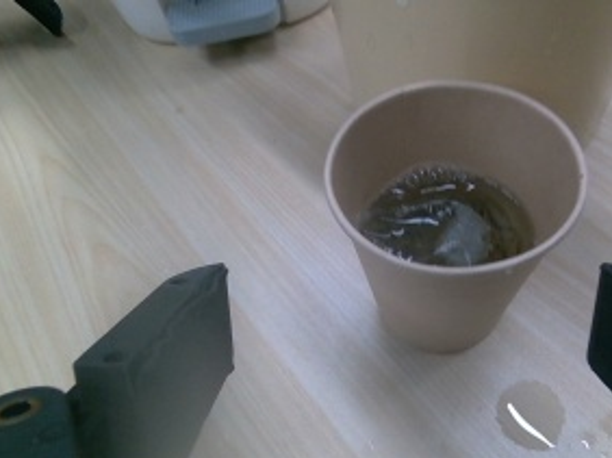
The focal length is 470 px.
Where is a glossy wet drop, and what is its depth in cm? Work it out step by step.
Position in the image: (532, 415)
Endpoints: (497, 403), (562, 425)
Apparent size = √((562 − 497)² + (425 − 403)²) = 69 px
Physical size ≈ 2.5 cm
Depth = focal length × physical size / apparent size = 470 × 2.5 / 69 = 17.0 cm
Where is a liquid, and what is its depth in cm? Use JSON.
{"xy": [445, 211], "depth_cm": 17.0}
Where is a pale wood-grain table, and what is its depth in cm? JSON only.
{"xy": [72, 196], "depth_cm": 25.5}
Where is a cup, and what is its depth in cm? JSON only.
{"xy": [452, 289], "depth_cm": 12.7}
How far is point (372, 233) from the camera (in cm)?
16.5
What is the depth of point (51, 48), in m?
0.33
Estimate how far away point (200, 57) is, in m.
0.31
